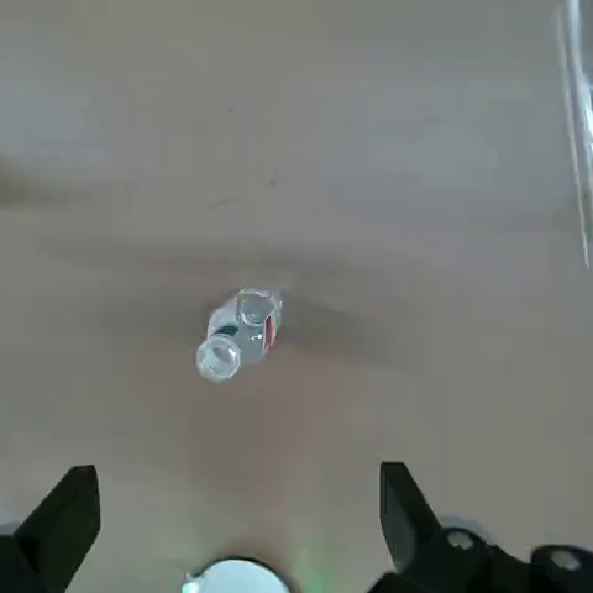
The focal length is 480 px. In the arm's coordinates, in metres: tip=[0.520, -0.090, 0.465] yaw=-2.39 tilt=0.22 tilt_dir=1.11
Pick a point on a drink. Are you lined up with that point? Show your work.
Drink: at (245, 326)
Spot straight below the gripper: (339, 272)
Gap right in the image ~ -0.091 m
Gap up in the image ~ -0.043 m
Image right, in the arm's axes = (cos(yaw), sin(yaw)) = (cos(-2.39), sin(-2.39)) = (-0.731, -0.683)
Image up, in the arm's axes = (-sin(yaw), cos(yaw)) = (0.683, -0.731)
Move = gap right * image right + gap up * image up = -0.091 * (-0.731, -0.683) + (-0.043) * (0.683, -0.731) = (0.037, 0.094) m
Goal = tip + move = (0.520, -0.090) + (0.037, 0.094) = (0.557, 0.004) m
Length of the move = sqrt(0.037**2 + 0.094**2) = 0.101 m
Lined up (within 0.02 m)? 0.101 >= 0.02, so no
